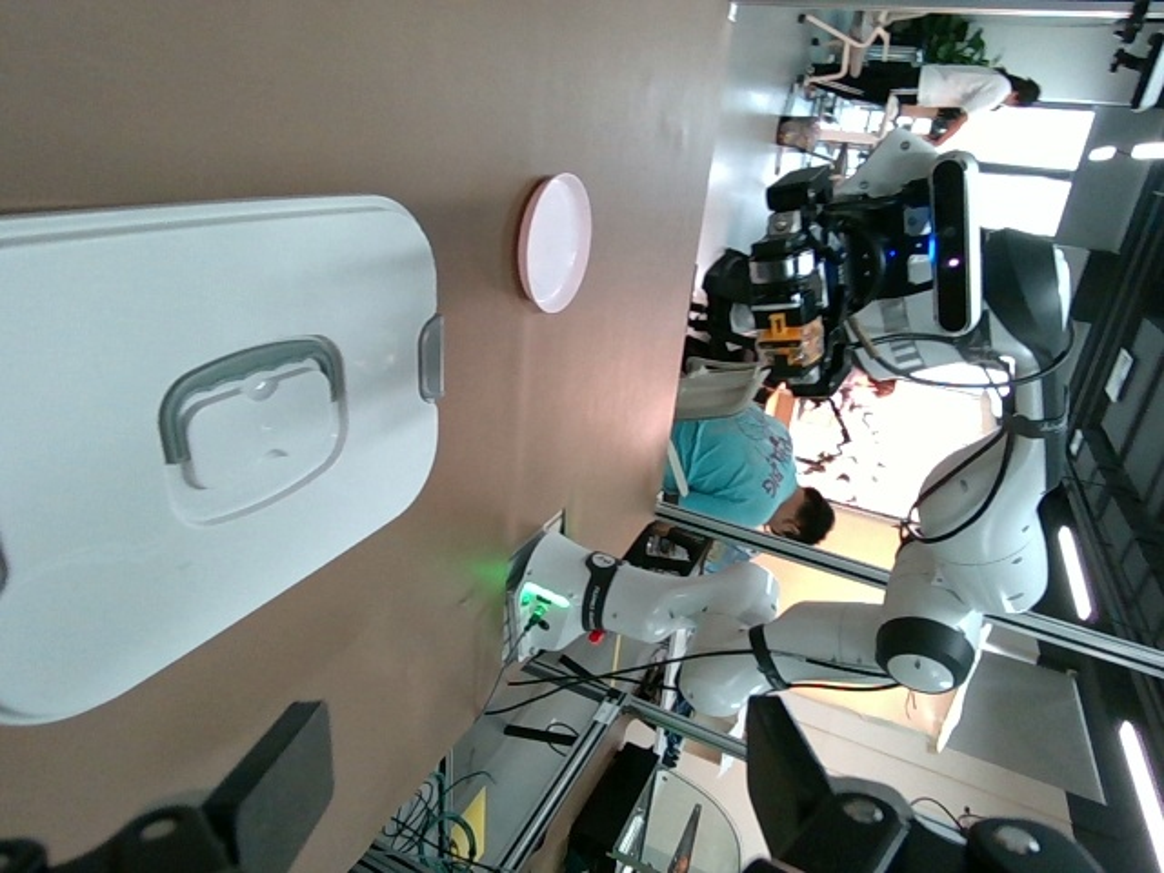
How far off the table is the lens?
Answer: 18.4 in.
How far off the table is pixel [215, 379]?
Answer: 6.0 in.
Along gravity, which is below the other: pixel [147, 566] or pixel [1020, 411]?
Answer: Pixel [147, 566].
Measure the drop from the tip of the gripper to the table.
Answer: 16.2 in.
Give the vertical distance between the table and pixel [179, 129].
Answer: 0.0 in.
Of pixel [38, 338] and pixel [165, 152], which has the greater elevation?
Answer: Pixel [38, 338].
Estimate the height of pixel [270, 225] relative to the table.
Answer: 6.0 in.
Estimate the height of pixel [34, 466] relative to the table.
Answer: 6.1 in.
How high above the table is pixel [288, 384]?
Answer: 6.0 in.
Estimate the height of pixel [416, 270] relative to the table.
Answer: 6.0 in.
